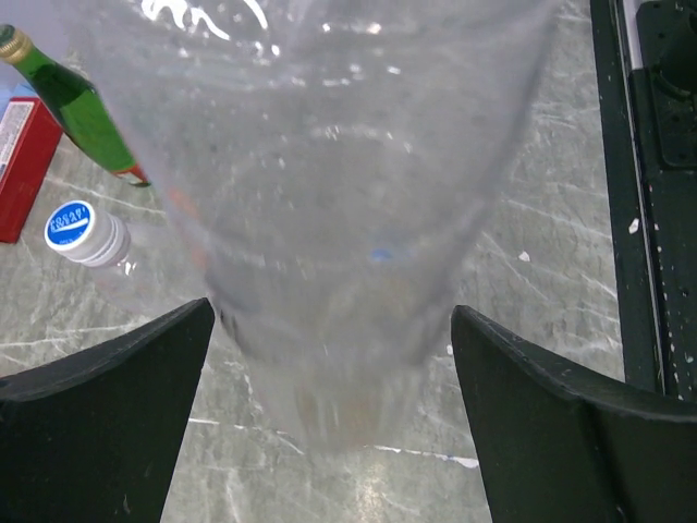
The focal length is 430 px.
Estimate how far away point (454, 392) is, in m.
0.349
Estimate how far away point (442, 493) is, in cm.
32.5
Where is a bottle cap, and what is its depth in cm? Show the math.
Location: (83, 233)
Edge pixels: (75, 261), (99, 210)
Size in pixels = sqrt((99 - 75)**2 + (261 - 210)**2) = 56 px
True size ~ 3.0 cm
Depth = focal length * true size / size in pixels = 430 * 3.0 / 56 = 23.0 cm
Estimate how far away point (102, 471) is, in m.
0.085
